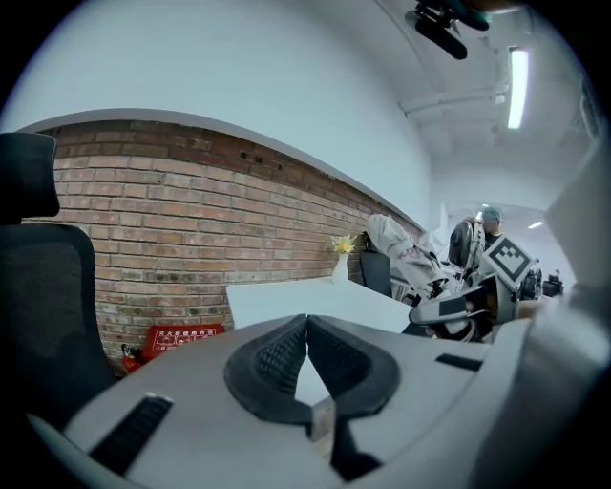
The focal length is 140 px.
Of point 331,234 and point 355,344, the more remote from the camera is point 331,234.
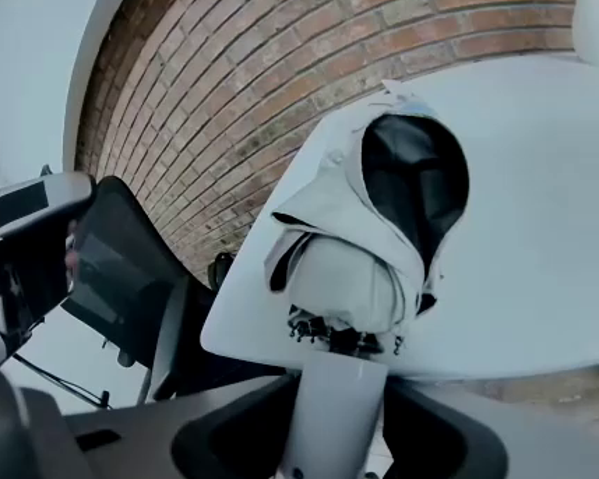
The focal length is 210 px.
Of point 191,112 and point 363,113, the more remote from the camera is point 191,112.
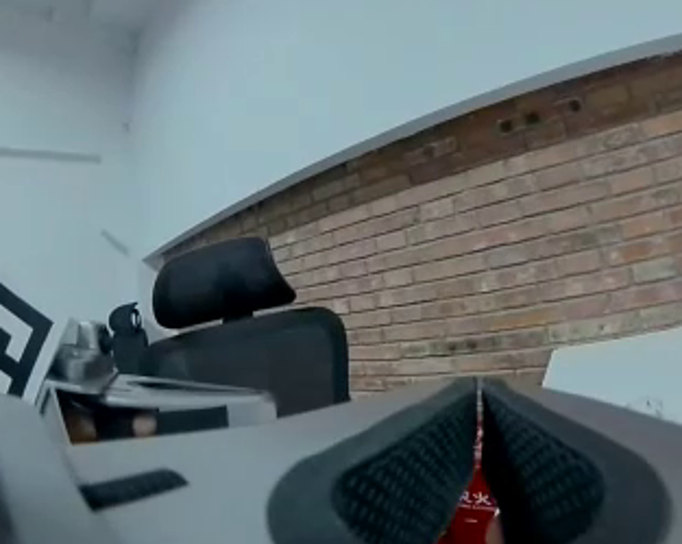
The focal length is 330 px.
Of point 295,27 and point 458,394, the more remote from the camera is point 295,27.
